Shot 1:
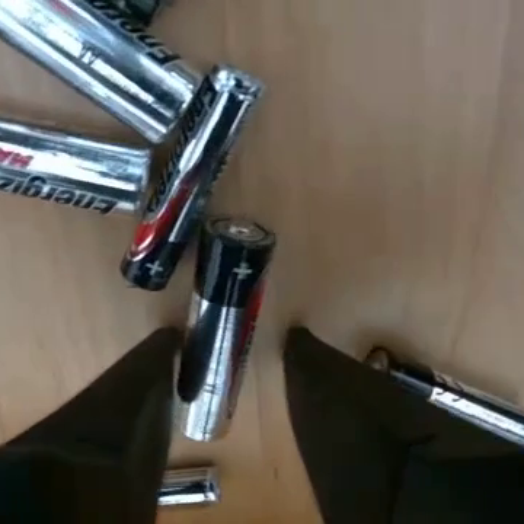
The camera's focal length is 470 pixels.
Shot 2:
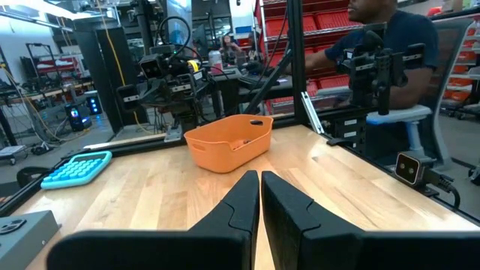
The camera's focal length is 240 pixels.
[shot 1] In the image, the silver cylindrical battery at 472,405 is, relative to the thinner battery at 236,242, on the right.
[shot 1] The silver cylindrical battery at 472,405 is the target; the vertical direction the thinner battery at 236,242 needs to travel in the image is down.
